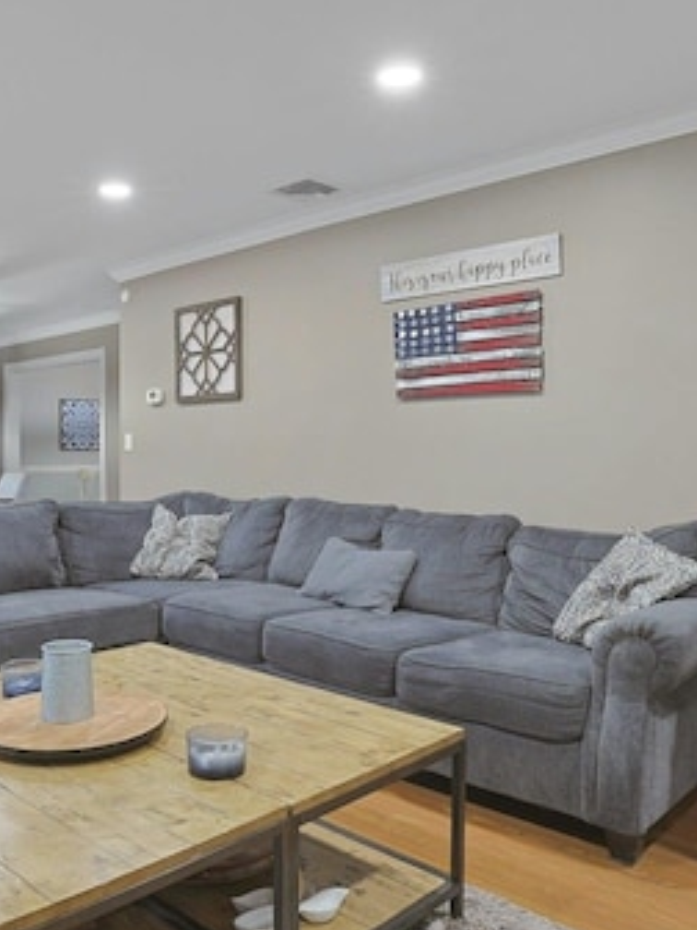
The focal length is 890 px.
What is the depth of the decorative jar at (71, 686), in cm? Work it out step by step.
Endpoints: (68, 638), (68, 724)
Physical size ≈ 19.1 cm
Size in the image = 724 − 638 = 86 px
Depth = focal length × physical size / size in the image = 890 × 19.1 / 86 = 197.7 cm
